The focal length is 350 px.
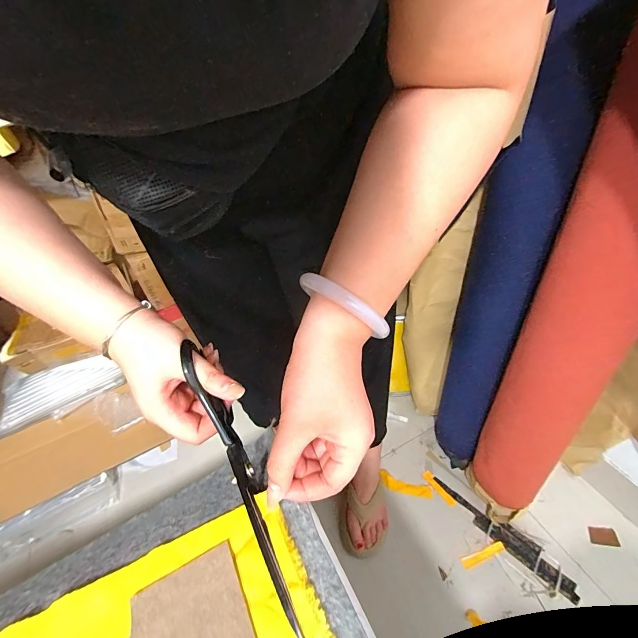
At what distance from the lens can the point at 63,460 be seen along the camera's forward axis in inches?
48.59

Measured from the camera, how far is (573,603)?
750 mm

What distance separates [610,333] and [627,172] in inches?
9.12

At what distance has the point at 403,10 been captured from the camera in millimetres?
220

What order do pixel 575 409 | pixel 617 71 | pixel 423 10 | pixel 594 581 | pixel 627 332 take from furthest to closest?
pixel 594 581, pixel 575 409, pixel 627 332, pixel 617 71, pixel 423 10

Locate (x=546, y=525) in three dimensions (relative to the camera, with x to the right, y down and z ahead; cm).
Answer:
(56.5, 51.5, 86.2)

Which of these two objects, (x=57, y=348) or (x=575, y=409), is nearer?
(x=575, y=409)

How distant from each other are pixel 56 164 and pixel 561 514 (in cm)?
121.3

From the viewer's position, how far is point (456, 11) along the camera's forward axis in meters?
0.199

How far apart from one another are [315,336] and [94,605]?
232 mm

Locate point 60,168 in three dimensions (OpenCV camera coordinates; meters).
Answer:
(-0.261, -0.152, 0.350)

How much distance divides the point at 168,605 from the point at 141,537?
0.256 ft

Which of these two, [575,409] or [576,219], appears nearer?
[576,219]

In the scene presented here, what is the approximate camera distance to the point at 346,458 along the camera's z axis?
0.835ft

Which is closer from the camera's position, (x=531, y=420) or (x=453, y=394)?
(x=531, y=420)

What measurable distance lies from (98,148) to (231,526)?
34.3 cm

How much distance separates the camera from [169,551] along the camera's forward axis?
249 millimetres

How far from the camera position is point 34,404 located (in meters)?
1.046

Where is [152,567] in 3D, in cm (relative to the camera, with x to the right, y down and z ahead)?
(-11.6, 17.3, 24.1)

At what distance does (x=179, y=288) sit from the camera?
551 millimetres

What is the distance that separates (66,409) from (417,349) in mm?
1061

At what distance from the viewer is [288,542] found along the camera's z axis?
243mm

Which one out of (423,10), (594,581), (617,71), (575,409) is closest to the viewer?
(423,10)
